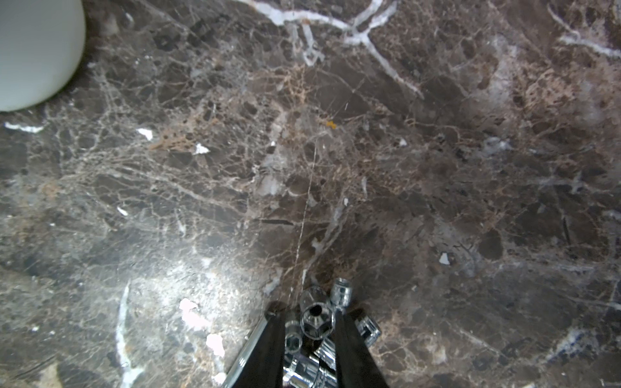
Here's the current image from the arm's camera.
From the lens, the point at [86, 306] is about 11.6 cm away.
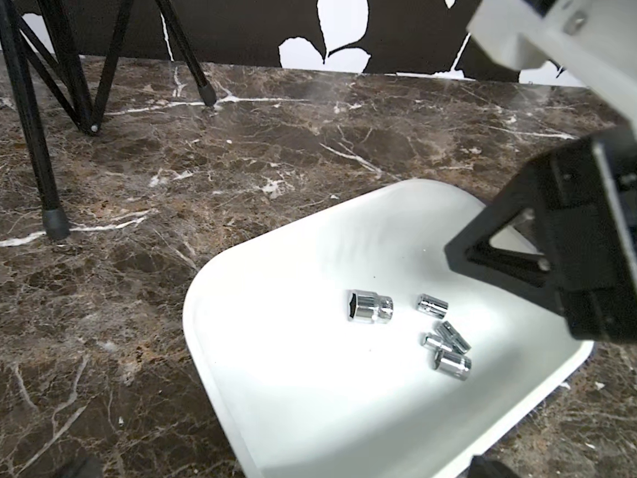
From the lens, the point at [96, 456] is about 20.2 cm away.
